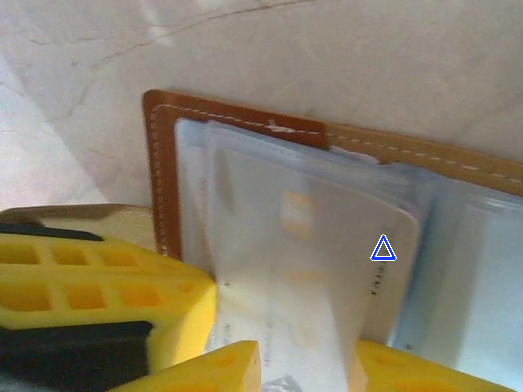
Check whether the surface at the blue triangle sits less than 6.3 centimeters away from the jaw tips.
yes
